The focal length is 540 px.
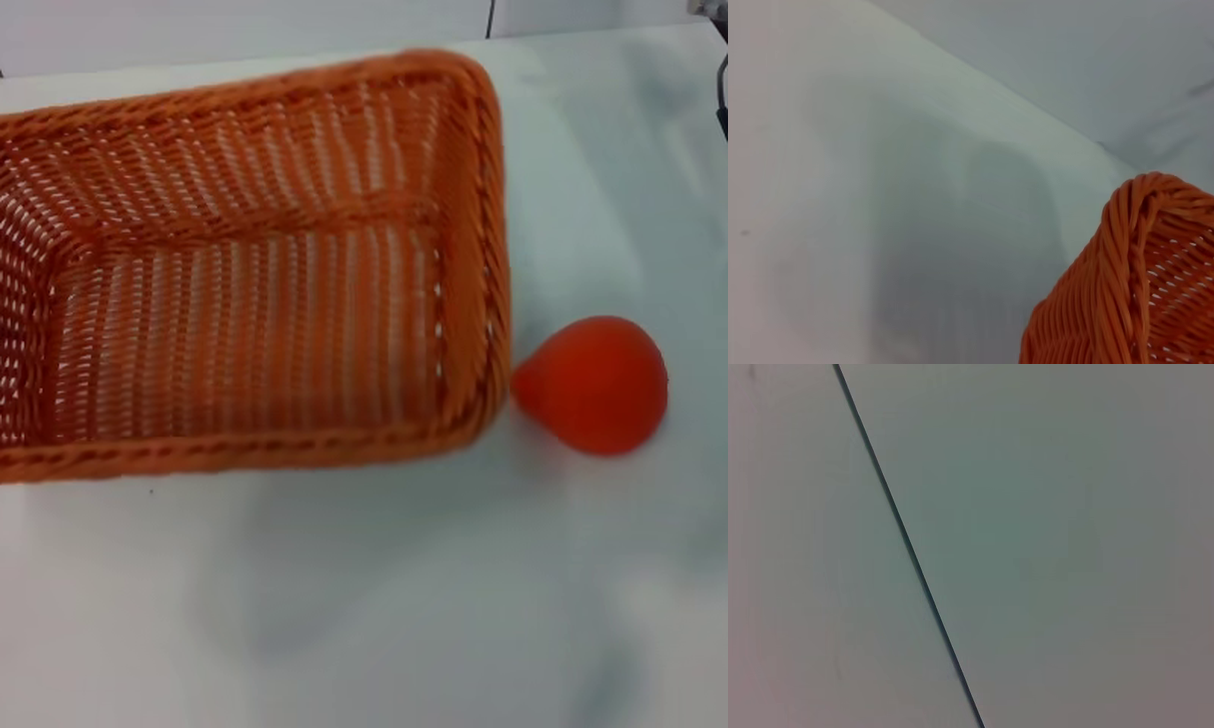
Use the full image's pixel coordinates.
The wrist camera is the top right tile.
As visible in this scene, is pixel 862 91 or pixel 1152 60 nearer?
pixel 862 91

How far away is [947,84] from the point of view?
453 millimetres

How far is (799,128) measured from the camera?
31.3 cm

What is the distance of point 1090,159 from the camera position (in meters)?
0.608

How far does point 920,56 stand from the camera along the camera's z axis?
17.43 inches

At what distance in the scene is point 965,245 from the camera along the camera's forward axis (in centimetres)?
37.6

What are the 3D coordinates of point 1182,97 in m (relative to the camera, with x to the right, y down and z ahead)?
(0.216, -0.086, 0.556)

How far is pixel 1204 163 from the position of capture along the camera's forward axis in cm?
68.2

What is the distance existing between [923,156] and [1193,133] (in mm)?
370

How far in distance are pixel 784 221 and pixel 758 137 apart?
0.160ft

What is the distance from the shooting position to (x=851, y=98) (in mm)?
358

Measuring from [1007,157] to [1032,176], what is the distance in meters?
0.034

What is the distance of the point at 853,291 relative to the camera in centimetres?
29.0

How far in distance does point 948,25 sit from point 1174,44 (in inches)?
7.97

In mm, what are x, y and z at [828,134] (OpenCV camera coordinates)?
(-86, -29, 328)

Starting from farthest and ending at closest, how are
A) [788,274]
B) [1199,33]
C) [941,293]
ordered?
[1199,33], [941,293], [788,274]

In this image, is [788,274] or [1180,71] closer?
[788,274]
